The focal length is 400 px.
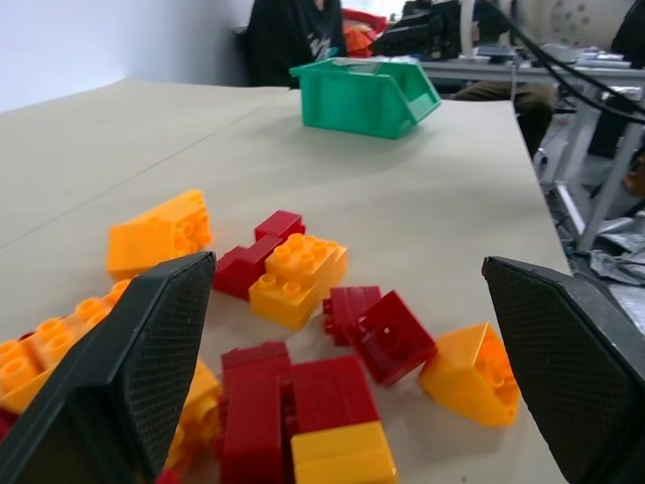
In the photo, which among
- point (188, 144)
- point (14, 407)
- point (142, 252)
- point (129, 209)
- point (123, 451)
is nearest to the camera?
point (123, 451)

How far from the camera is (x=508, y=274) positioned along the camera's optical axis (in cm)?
9.1

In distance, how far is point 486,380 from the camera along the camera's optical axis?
6.06 inches

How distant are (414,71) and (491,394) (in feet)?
1.48

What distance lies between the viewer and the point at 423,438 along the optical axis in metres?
0.16

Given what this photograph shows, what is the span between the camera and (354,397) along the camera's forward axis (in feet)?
0.46

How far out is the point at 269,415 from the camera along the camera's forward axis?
132 millimetres

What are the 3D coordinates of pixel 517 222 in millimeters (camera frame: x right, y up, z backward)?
(155, 17, -314)

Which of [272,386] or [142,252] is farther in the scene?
[142,252]

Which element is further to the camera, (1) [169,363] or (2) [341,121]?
(2) [341,121]

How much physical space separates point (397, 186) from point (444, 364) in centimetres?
23.4

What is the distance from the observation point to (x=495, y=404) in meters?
0.15

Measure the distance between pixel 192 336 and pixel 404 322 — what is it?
0.346ft

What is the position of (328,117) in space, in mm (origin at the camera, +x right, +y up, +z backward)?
(7, 165, -518)

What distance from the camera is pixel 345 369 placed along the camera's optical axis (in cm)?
14.9

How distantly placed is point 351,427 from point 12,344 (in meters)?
0.14

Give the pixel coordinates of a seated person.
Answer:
[292, 34]

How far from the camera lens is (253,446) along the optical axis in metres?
0.12
